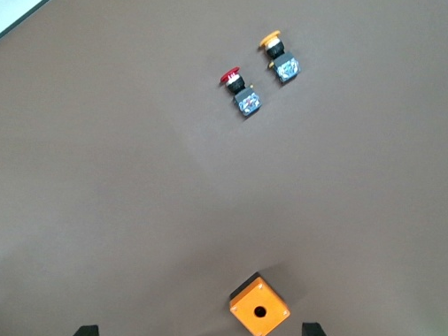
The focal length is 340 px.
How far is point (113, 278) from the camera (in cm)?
64.4
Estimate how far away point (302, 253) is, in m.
0.635
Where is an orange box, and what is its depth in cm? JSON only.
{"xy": [255, 305], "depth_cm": 58.2}
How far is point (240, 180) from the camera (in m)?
0.616
